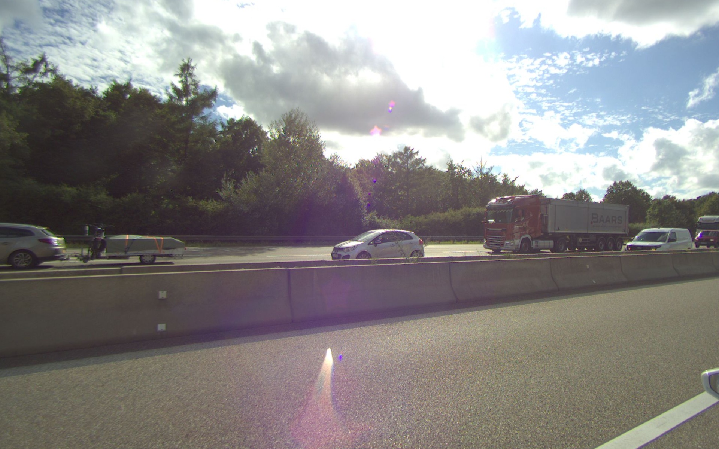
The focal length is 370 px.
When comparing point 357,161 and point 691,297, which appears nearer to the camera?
point 691,297

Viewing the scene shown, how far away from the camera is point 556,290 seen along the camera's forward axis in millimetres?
8884

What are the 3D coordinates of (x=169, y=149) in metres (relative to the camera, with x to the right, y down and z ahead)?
(-20.86, -8.10, 39.95)

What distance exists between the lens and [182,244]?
47.5 ft

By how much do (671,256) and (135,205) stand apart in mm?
33540

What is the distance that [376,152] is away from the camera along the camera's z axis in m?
73.8

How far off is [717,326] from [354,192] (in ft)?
111

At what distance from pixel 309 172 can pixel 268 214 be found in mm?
6407

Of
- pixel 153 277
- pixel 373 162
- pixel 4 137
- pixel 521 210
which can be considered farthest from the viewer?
pixel 373 162

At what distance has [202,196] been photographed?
3897cm

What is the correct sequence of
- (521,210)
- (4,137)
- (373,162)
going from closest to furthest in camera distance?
1. (521,210)
2. (4,137)
3. (373,162)

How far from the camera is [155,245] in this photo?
13999 millimetres

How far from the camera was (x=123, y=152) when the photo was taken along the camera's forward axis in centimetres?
3710

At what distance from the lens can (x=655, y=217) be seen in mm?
76774

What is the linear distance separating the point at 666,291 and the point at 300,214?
1195 inches

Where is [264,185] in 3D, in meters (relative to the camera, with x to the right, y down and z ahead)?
(-9.05, -3.70, 34.26)

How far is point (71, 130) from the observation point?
34.6 m

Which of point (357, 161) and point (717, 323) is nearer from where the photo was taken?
point (717, 323)

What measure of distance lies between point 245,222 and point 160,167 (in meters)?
13.4

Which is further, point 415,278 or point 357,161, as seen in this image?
point 357,161

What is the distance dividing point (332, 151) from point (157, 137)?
1842 cm

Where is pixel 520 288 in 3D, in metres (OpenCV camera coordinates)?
(3.72, 1.38, 8.67)

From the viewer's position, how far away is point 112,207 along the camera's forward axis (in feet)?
93.4
